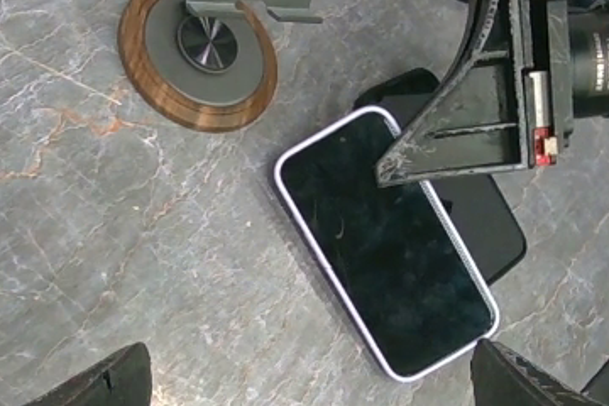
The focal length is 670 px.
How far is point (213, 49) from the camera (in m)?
0.37
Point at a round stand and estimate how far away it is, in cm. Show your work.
Pixel: (203, 71)
Edge pixels: (121, 22), (272, 94)
Size in pixels = √((272 - 121)² + (94 - 22)²) = 167 px
True size ≈ 9.2 cm
Depth = focal length × true size / size in pixels = 670 × 9.2 / 167 = 36.9 cm
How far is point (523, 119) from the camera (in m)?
0.34
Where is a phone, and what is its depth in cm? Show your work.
Pixel: (388, 249)
Edge pixels: (321, 130), (452, 359)
Size in pixels = √((452 - 321)² + (359 - 130)²) = 264 px
True size ≈ 16.1 cm
Depth = focal length × true size / size in pixels = 670 × 16.1 / 264 = 40.9 cm
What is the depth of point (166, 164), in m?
0.35
